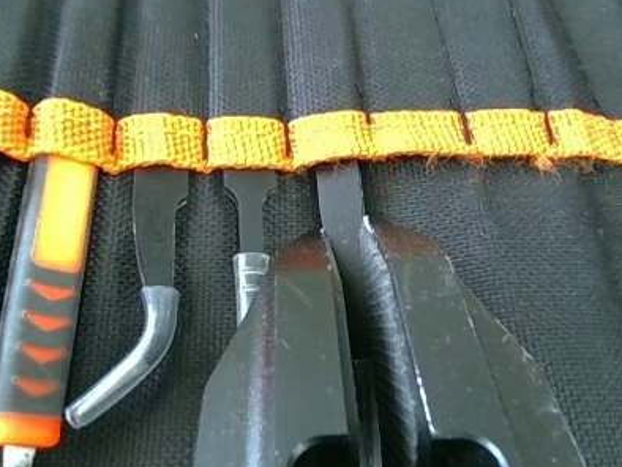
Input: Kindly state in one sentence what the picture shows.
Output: The picture shows a gripper positioned at a black fabric tool holder in which hand tools are secured by orange webbing loops.
Input: What depth does the camera see the slim black tweezer near (x=338, y=194) at? (Unit: millimeters) A rough figure will do.
Output: Around 101 mm.
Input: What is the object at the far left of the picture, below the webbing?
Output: A tool's grey and orange handle
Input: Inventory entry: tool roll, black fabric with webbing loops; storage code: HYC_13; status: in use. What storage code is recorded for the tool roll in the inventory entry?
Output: HYC_13
Input: distance camera pixel (x=158, y=369)
(Unit: millimeters) A rough figure will do.
Output: About 91 mm.
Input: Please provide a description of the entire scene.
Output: A black fabric tool holder with a band of orange webbing loops holds several hand tools, including one with a grey and orange handle and slim dark metal tools with clear covers on their tips. Some of the loops on the right are empty. The dark jaws of a gripper extend into the view from the bottom, around another dark, slender tool.
Input: Say how much deeper pixel (x=367, y=220) sits than pixel (x=434, y=363). (Unit: millimeters) A rough figure will do.
Output: 30 mm farther.
Input: Estimate how far the slim black tweezer near (x=338, y=194) lies from pixel (x=434, y=363) in the physical scene. (Unit: millimeters) A rough figure will do.
Output: Close to 42 mm.
